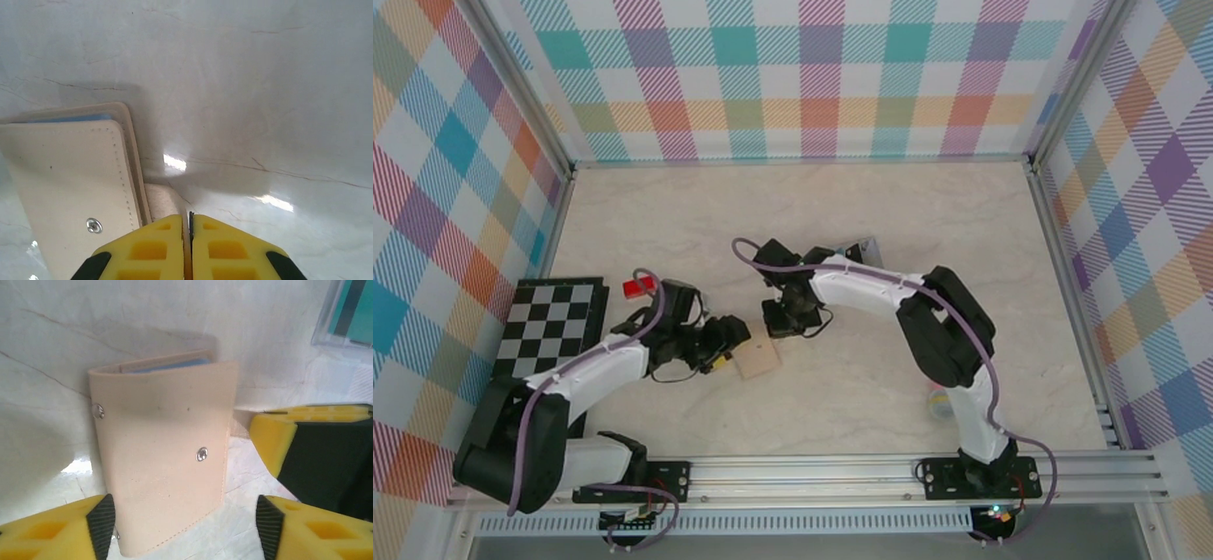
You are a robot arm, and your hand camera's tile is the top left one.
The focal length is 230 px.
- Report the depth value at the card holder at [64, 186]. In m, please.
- The camera is 0.108 m from the card holder at [64, 186].
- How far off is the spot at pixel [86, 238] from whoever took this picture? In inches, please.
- 4.6 in.
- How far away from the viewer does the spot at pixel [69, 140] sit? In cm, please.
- About 9.6 cm from the camera.
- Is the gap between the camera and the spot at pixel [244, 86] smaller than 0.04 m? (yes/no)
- No
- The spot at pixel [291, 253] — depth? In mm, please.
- The depth is 108 mm.
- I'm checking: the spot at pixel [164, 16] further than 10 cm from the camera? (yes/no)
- No
